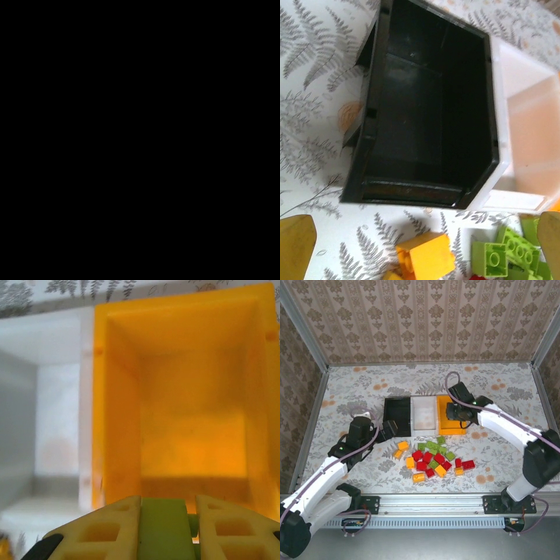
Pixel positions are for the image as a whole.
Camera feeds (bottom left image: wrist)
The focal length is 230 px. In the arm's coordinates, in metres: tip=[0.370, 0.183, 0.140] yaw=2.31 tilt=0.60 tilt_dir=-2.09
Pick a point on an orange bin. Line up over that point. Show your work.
Orange bin: at (113, 414)
Spot straight below the gripper: (167, 506)
Gap right in the image ~ -0.050 m
Gap up in the image ~ 0.049 m
Image right, in the arm's axes = (cos(yaw), sin(yaw)) = (cos(2.31), sin(2.31)) = (-0.674, 0.739)
Image up, in the arm's axes = (-sin(yaw), cos(yaw)) = (-0.739, -0.674)
Move = gap right * image right + gap up * image up = -0.050 * (-0.674, 0.739) + 0.049 * (-0.739, -0.674) = (-0.003, -0.070) m
Goal = tip + move = (0.370, 0.183) + (-0.003, -0.070) = (0.367, 0.113) m
Length of the move = sqrt((-0.003)**2 + (-0.070)**2) = 0.070 m
Already lined up (within 0.02 m)? 0.070 >= 0.02, so no
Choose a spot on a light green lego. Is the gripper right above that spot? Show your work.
Light green lego: at (161, 532)
Spot straight below the gripper: (167, 506)
Gap right in the image ~ 0.004 m
Gap up in the image ~ 0.000 m
Image right, in the arm's axes = (cos(yaw), sin(yaw)) = (cos(2.31), sin(2.31)) = (-0.674, 0.739)
Image up, in the arm's axes = (-sin(yaw), cos(yaw)) = (-0.739, -0.674)
Move = gap right * image right + gap up * image up = 0.004 * (-0.674, 0.739) + 0.000 * (-0.739, -0.674) = (-0.003, 0.003) m
Goal = tip + move = (0.370, 0.183) + (-0.003, 0.003) = (0.367, 0.186) m
Length of the move = sqrt((-0.003)**2 + 0.003**2) = 0.004 m
Lined up (within 0.02 m)? 0.004 < 0.02, so yes
